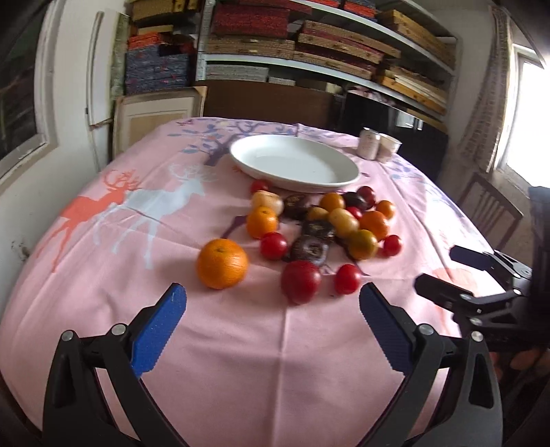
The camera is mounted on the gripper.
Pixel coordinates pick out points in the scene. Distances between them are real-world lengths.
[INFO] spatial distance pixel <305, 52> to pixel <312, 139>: 872 mm
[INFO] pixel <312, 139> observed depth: 617 mm
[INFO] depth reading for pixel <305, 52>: 967 mm
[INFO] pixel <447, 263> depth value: 255 mm
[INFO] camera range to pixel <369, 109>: 1080 mm
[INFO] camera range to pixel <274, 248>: 213 mm
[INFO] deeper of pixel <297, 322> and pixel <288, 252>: pixel <288, 252>
